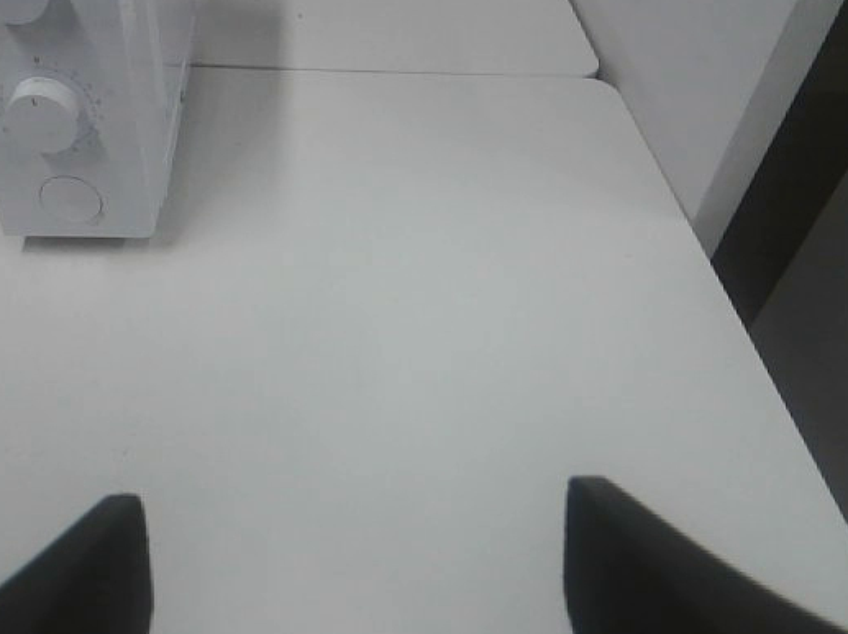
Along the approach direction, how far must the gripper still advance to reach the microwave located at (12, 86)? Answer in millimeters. 351
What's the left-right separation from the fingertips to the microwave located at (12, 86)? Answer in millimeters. 167 to the left
